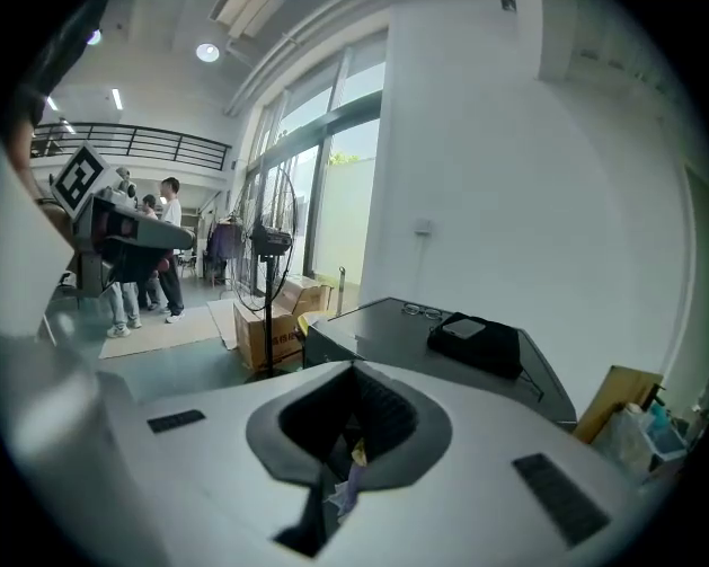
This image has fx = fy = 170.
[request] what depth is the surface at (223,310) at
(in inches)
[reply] roughly 81.3 in
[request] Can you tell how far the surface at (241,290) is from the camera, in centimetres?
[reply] roughly 303.3 cm
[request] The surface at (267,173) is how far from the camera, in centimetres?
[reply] roughly 248.7 cm
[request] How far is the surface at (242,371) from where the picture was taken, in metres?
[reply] roughly 1.144 m
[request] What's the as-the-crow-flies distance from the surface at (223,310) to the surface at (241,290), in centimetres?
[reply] roughly 107.2 cm
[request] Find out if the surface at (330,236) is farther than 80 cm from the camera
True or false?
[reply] true
